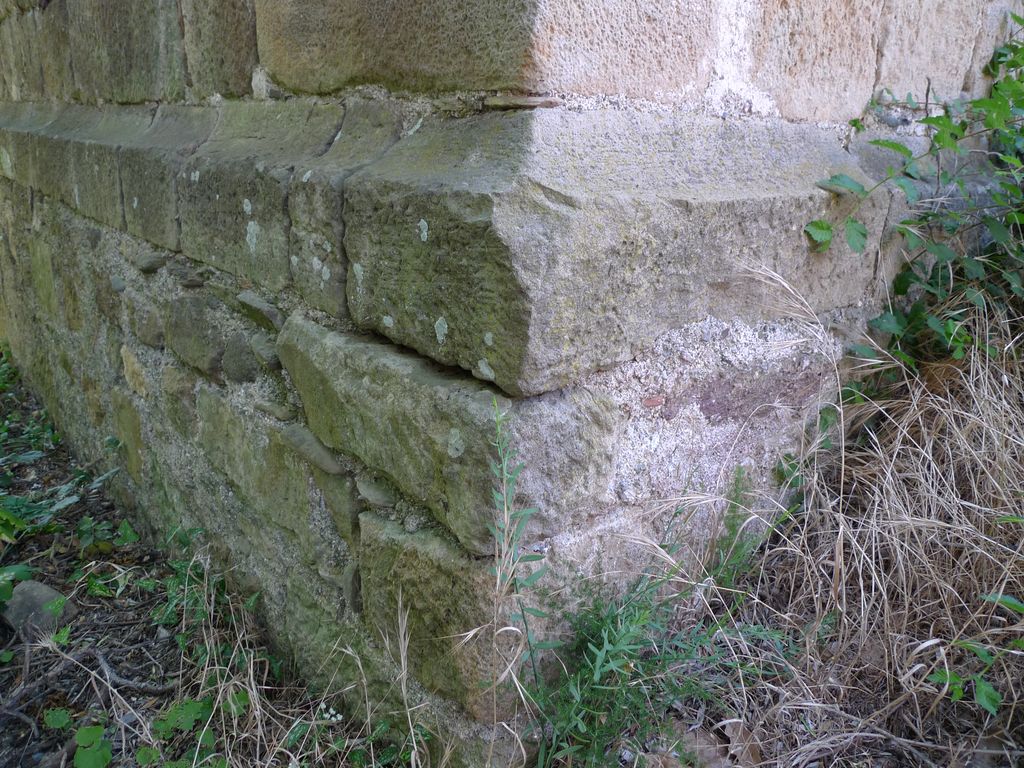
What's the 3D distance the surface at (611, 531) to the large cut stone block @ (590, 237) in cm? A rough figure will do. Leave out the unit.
43

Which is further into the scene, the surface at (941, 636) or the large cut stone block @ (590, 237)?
surface at (941, 636)

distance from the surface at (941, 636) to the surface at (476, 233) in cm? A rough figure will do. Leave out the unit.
94

